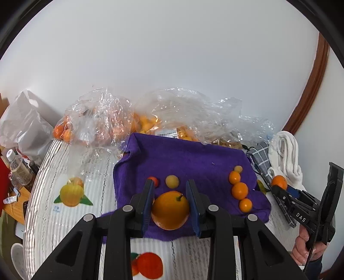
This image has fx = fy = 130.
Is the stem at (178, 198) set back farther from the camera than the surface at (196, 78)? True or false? false
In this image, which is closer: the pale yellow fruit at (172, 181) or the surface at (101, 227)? the surface at (101, 227)
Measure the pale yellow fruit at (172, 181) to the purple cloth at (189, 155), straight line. ~11.0 centimetres
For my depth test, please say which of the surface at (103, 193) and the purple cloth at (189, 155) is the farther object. the purple cloth at (189, 155)
